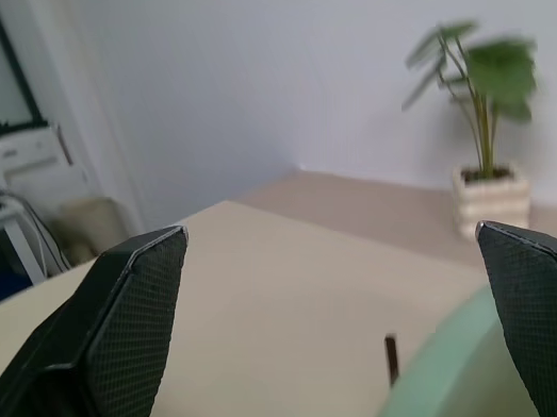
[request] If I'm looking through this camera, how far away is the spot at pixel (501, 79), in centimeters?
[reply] Approximately 47.8 centimeters.
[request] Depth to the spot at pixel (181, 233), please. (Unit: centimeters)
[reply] 10.1 centimeters.
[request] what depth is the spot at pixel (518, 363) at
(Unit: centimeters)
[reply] Roughly 8.3 centimeters from the viewpoint.
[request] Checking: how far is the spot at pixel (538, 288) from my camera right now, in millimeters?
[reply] I'd estimate 75 millimeters.
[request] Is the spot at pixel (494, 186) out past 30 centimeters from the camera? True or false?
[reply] True
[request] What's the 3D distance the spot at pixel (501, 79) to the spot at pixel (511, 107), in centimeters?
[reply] I get 5.3 centimeters.
